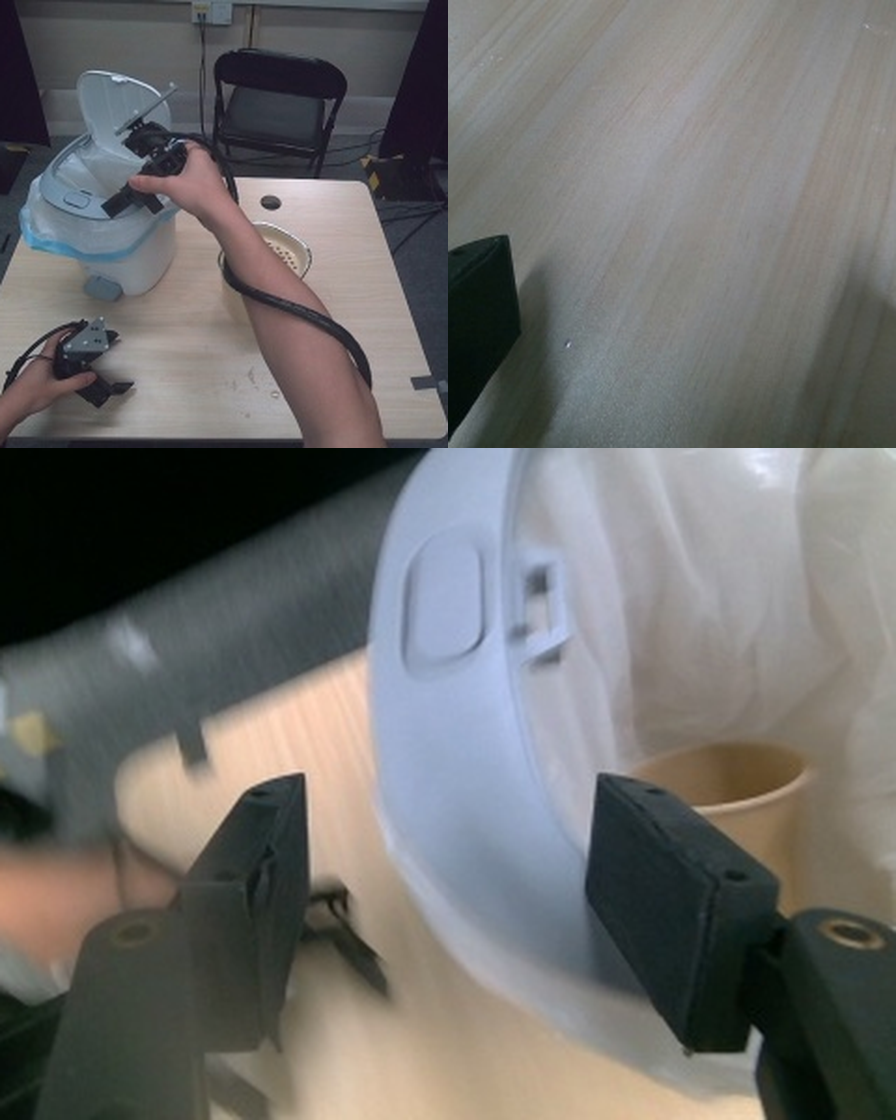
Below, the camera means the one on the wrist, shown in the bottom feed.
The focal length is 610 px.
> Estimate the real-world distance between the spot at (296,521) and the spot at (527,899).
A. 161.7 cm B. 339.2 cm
A. 161.7 cm
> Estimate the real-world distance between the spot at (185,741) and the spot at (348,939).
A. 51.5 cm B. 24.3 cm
B. 24.3 cm
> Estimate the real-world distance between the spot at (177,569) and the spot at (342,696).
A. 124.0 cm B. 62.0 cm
A. 124.0 cm
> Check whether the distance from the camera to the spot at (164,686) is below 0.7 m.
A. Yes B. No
B. No
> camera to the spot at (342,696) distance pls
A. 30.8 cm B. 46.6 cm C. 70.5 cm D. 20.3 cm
B. 46.6 cm
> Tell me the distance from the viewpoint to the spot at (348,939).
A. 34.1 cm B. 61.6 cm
A. 34.1 cm
